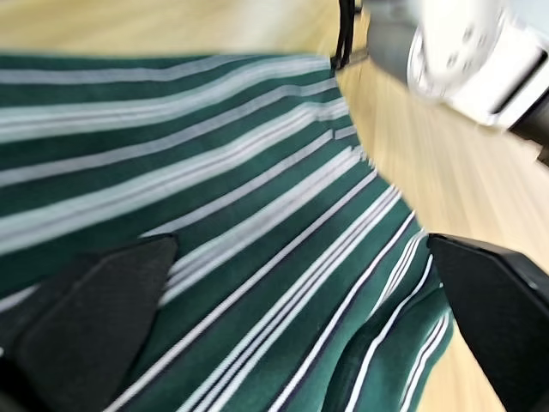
Q: Quick check: how far is the spot at (230, 352) from the spot at (486, 297)? Measure in m. Answer in a sentence.
A: They're about 0.090 metres apart.
Q: Tell me the distance from the camera to the spot at (90, 123). Measure in m. Tell me briefly.
A: Depth: 0.124 metres.
Q: What's the range from the camera to the spot at (430, 16)? Measure in m. Answer in a sentence.
A: It's roughly 0.152 metres from the lens.
Q: Can you tell if the spot at (230, 352) is more than 0.04 metres away from the camera?
A: yes
Q: Is the spot at (118, 296) less than 0.04 metres out from the lens?
A: no
Q: What's the spatial distance between the spot at (90, 123) and the spot at (208, 336)? Measure in m. Tell me briefly.
A: approx 0.113 metres
Q: Is the spot at (132, 178) in front of the spot at (486, 297), as seen from the camera?
A: no
